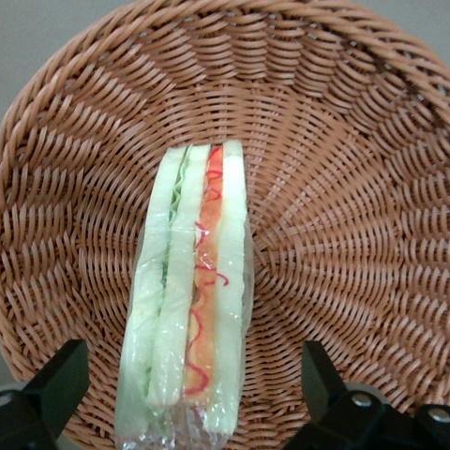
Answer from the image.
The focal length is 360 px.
Compared with the jaws, the round reddish-brown wicker basket @ (382, 210) is off to the right.
To line the gripper up with the round reddish-brown wicker basket @ (382, 210) in its own frame, it must move 53 mm up.
The depth of the round reddish-brown wicker basket @ (382, 210) is 230 mm.
